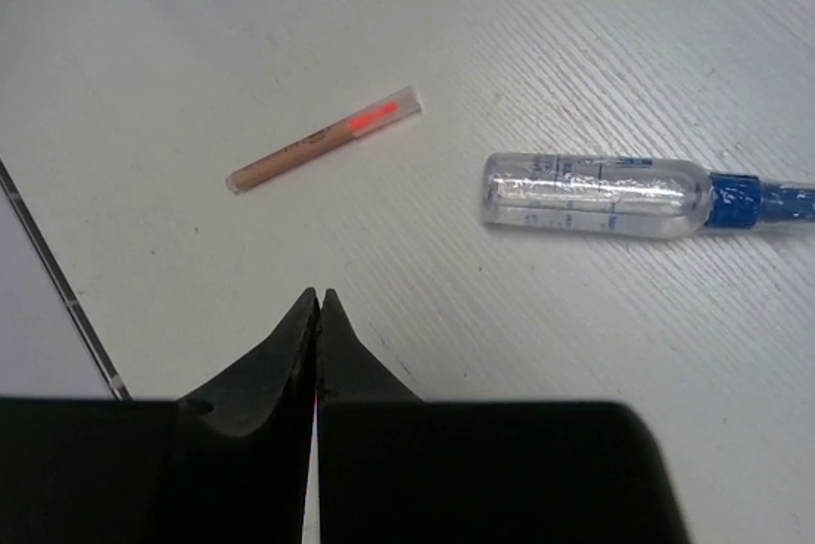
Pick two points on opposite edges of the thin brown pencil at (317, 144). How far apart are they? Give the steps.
True size ~ 12.1 cm
Edge pixels: (229, 187), (417, 97)
Size in pixels = sqrt((417 - 229)**2 + (187 - 97)**2) = 208 px
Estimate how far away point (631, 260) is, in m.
0.259
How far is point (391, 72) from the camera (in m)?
0.310
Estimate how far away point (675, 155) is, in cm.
25.6
